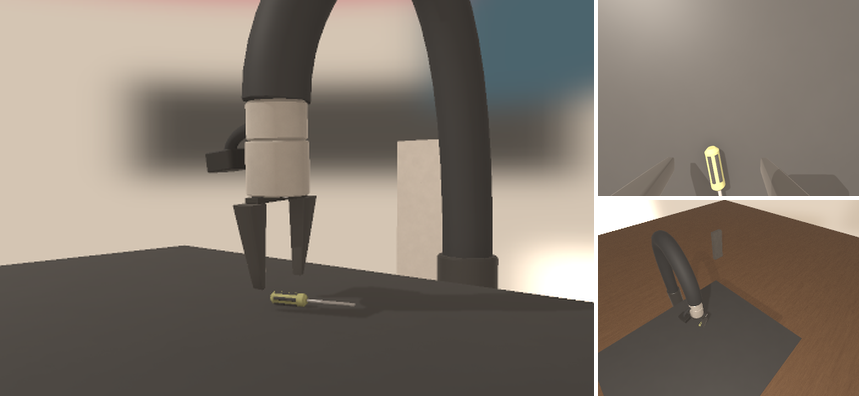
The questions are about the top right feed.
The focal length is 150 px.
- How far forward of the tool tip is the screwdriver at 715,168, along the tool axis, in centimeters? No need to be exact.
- About 1 centimeter.
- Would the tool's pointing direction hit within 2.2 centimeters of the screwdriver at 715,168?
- Yes.
